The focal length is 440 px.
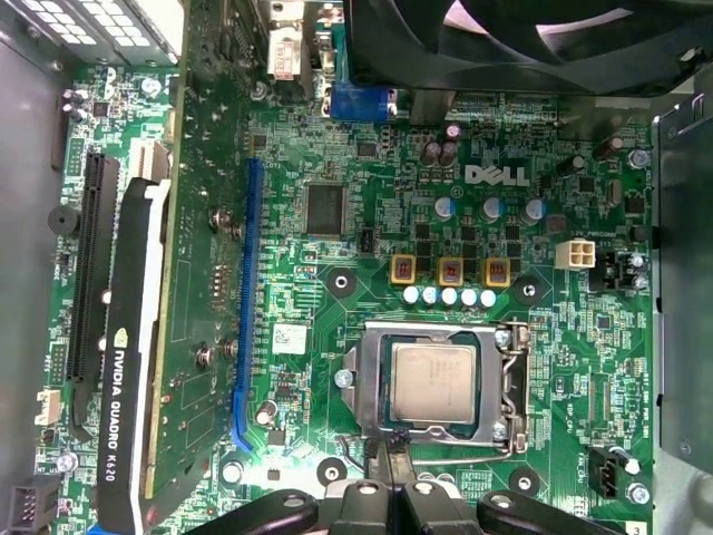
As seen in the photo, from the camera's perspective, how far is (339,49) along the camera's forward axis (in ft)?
0.53

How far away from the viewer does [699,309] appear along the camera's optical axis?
6.41 inches

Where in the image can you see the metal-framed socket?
[511,385]

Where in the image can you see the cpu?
(433,382)

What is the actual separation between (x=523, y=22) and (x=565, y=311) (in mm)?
111

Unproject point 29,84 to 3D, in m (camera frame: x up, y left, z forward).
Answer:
(0.075, 0.129, 0.174)

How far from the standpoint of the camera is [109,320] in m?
0.11

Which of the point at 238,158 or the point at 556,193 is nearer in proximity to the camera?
the point at 238,158

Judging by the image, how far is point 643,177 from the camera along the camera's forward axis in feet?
0.59

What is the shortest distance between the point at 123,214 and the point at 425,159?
11.3cm

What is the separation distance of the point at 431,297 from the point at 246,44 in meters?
0.12

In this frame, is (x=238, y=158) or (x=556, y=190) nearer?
(x=238, y=158)

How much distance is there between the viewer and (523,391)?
17.2cm

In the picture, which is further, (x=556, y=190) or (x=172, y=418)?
(x=556, y=190)

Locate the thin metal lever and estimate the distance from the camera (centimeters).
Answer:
(474,459), 17.1 centimeters

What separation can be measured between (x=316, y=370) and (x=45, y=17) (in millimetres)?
164

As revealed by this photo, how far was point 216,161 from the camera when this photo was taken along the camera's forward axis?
13.3 cm

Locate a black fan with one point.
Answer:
(524, 46)

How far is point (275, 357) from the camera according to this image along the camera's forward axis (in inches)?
6.94

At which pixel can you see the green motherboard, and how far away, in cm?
[335,134], 18.3 cm

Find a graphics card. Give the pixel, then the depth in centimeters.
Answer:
[135, 357], 10.7 centimeters

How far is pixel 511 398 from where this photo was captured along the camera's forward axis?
172 mm

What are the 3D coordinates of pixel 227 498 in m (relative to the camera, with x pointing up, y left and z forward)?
(-0.088, 0.050, 0.172)
